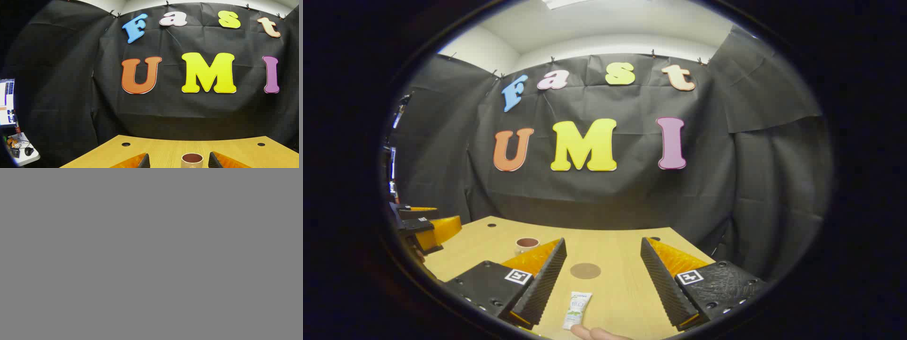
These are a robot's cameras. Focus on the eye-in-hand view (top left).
| depth to the spot at (263, 129) | 460 mm |
| foreground pick, the spot at (137, 113) vs the tan cup located at (191, 167) | The tan cup located at (191, 167) |
| the spot at (259, 144) ↔ the tan cup located at (191, 167) distance | 527 mm |
